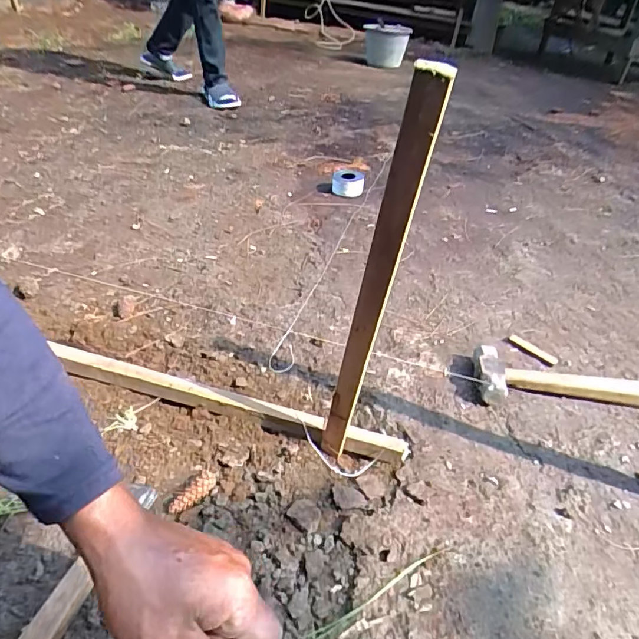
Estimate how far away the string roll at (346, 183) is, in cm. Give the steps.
Endpoints: (331, 183), (364, 183)
Actual span ≈ 8.8 cm
Apparent span = 364 − 331 = 33 px
Focal length ≈ 470 px
Depth = focal length × actual span ÷ apparent span = 470 × 8.8 ÷ 33 = 125.3 cm
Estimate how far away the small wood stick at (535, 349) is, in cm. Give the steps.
Endpoints: (508, 336), (556, 364)
Actual span ≈ 10.3 cm
Apparent span = √((556 − 508)² + (364 − 336)²) = 56 px
Depth = focal length × actual span ÷ apparent span = 470 × 10.3 ÷ 56 = 86.4 cm
